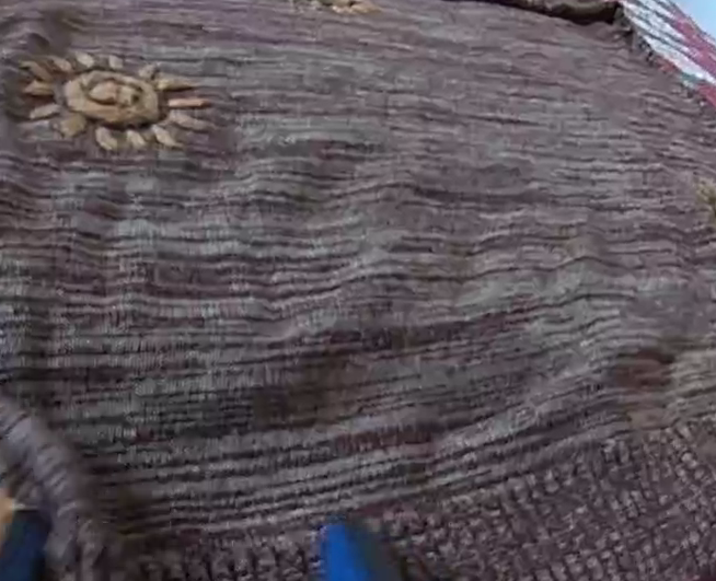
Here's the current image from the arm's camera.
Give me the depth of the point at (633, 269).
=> 21.1 cm
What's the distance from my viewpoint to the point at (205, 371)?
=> 12.7 cm
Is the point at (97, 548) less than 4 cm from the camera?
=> no
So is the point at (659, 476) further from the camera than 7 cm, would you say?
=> yes
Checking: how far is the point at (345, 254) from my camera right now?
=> 16.5 cm
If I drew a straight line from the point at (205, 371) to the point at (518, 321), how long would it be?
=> 8.4 cm
